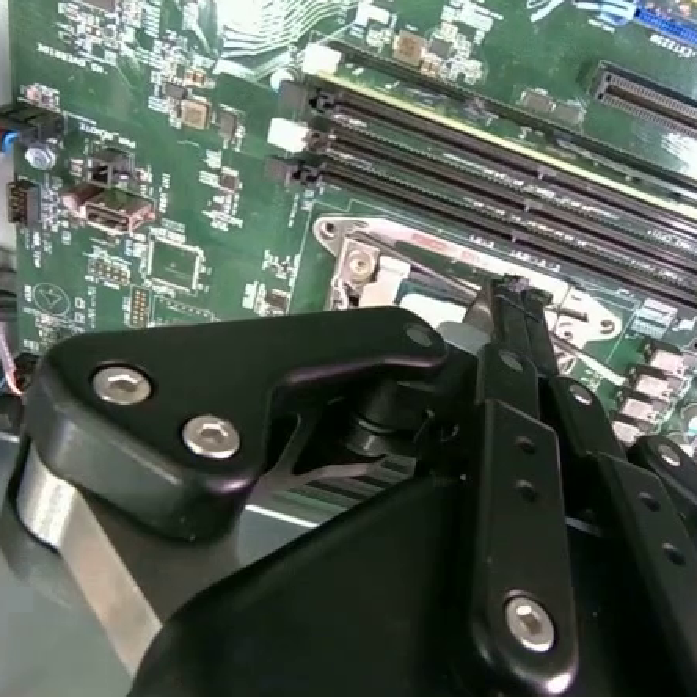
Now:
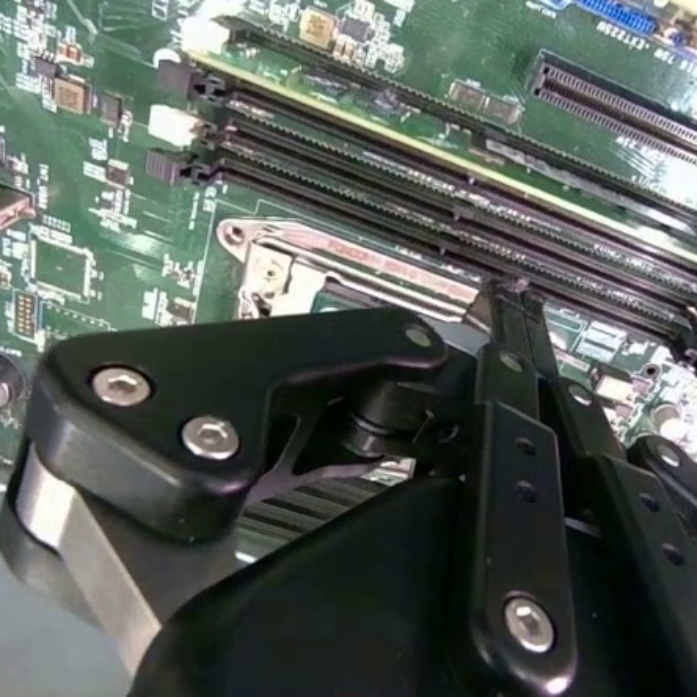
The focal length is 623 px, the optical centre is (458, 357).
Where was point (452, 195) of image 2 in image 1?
[521, 190]
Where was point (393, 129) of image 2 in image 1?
[484, 131]
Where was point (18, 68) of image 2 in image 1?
[150, 92]
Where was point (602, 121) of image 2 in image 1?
[656, 120]
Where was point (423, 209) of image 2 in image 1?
[497, 203]
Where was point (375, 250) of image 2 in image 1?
[453, 241]
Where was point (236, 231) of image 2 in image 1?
[329, 227]
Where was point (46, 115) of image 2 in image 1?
[171, 131]
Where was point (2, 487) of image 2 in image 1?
hidden
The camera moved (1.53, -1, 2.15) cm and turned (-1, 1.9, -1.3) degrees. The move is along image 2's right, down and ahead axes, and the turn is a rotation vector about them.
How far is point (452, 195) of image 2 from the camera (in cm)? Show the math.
Same point in image 1: (521, 190)
Lens distortion: small
Without the rotation = (521, 190) rotated by (1, -1.9, 1.3) degrees = (504, 180)
Shift in x = 504 - 452 = 52 px
Pixels from centre = 504 - 458 = 46 px
Depth = (focal length * move right - pixels from centre * move ahead) / shift = (623 * 1.53 - 46 * 2.15) / 52 = (953.19 - 98.9) / 52 = 854.29 / 52 = 16.4 cm
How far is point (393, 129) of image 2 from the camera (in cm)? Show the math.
Same point in image 1: (484, 131)
Lens distortion: small
Without the rotation = (484, 131) rotated by (1, -1.9, 1.3) degrees = (469, 119)
Shift in x = 469 - 393 = 76 px
Pixels from centre = 469 - 458 = 11 px
Depth = (focal length * move right - pixels from centre * move ahead) / shift = (623 * 1.53 - 11 * 2.15) / 76 = (953.19 - 23.65) / 76 = 929.54 / 76 = 12.2 cm
